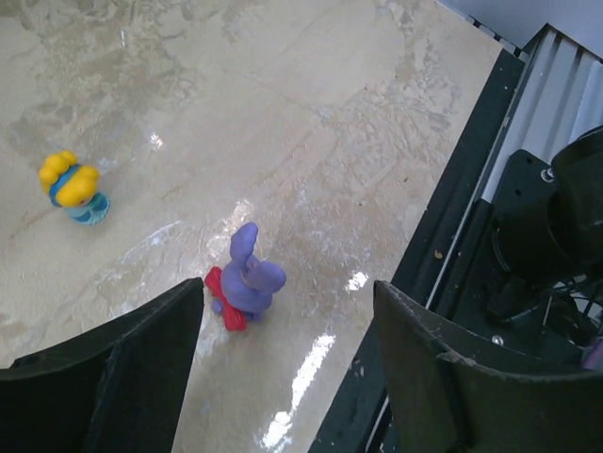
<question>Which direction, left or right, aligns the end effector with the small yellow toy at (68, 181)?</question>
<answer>Left.</answer>
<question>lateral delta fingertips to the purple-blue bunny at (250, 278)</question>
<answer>Left: 0.022 metres.</answer>
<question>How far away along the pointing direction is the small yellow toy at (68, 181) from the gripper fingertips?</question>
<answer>0.080 metres.</answer>
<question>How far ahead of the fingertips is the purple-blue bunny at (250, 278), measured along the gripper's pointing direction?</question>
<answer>0.029 metres.</answer>
